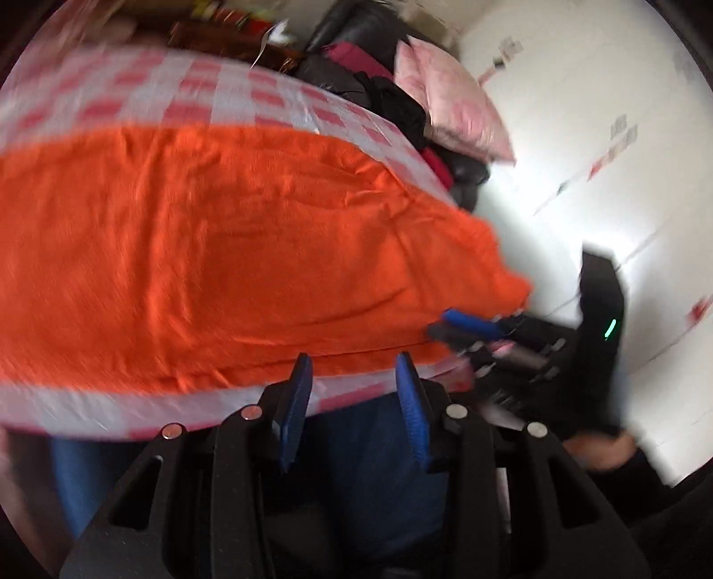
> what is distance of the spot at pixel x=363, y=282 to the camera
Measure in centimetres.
22.2
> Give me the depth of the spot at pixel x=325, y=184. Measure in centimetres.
25.2
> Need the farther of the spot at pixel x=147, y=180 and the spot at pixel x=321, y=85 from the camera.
spot at pixel x=321, y=85
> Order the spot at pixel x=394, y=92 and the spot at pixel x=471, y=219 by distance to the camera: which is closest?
spot at pixel x=471, y=219
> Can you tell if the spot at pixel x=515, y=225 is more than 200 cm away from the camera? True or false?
false
